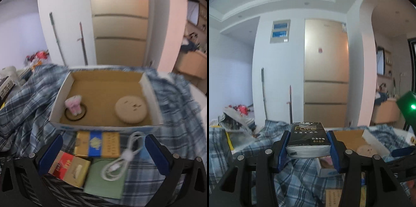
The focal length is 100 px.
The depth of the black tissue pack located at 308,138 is 4.1 inches.
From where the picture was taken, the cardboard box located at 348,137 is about 15.0 inches away.
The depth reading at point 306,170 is 8.8 inches.
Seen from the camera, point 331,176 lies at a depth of 7.8 inches.
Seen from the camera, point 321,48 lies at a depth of 38.5 inches.
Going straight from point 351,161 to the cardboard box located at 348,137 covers 14.2 inches.
